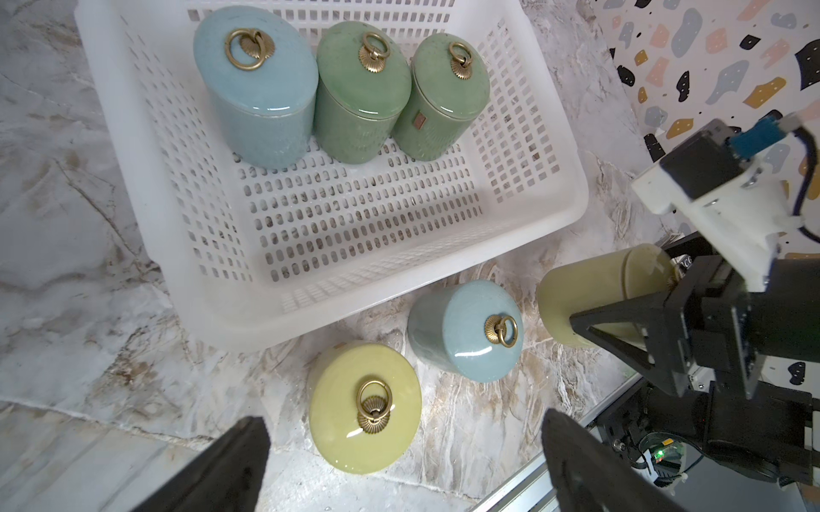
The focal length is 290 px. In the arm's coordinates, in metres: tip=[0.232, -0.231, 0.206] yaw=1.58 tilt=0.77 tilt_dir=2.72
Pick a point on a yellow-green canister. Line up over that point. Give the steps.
Yellow-green canister: at (363, 408)
Going straight down, the gripper lands at: (348, 381)
Gap right in the picture ≈ 0.009 m
Gap up in the picture ≈ -0.015 m
Picture right, in the arm's axes = (cos(yaw), sin(yaw)) = (cos(1.58), sin(1.58)) = (-0.009, 1.000)
Picture up, in the arm's axes = (-sin(yaw), cos(yaw)) = (-1.000, -0.009)
Move = gap right * picture right + gap up * picture up = 0.009 * (-0.009, 1.000) + (-0.015) * (-1.000, -0.009) = (0.015, 0.009) m
Target = tip + move = (0.232, -0.231) + (0.015, 0.009) = (0.247, -0.222) m
Length of the move = sqrt(0.015^2 + 0.009^2) = 0.017 m
Lined up to begin with (within 0.02 m)? 0.017 < 0.02, so yes
